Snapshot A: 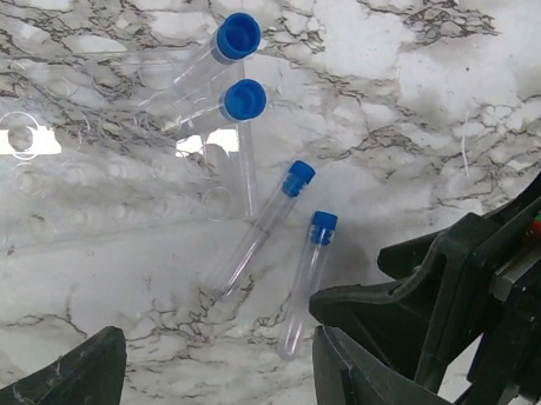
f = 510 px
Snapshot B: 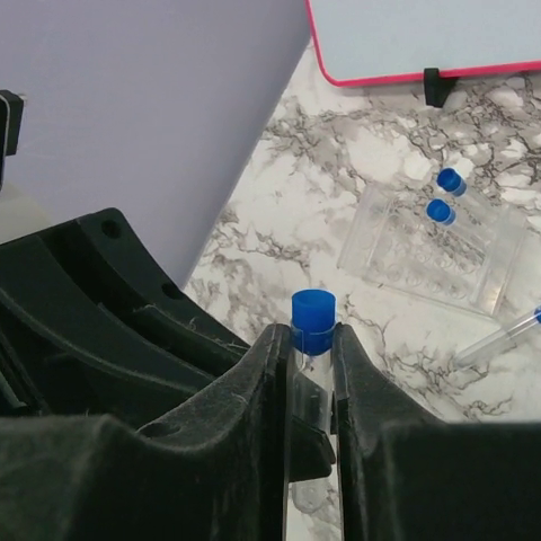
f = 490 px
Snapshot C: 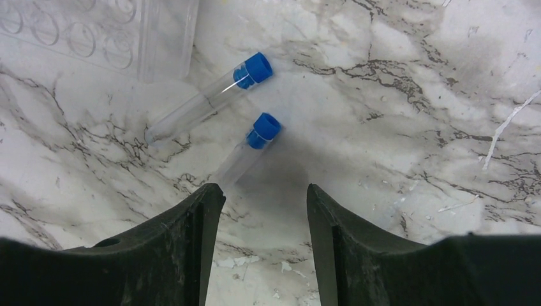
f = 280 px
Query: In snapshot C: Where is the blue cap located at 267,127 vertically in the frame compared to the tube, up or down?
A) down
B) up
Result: A) down
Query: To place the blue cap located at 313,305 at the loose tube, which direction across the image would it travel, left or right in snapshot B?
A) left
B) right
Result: B) right
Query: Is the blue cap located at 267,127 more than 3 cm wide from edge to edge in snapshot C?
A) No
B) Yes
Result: A) No
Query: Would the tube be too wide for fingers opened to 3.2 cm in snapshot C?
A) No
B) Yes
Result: A) No
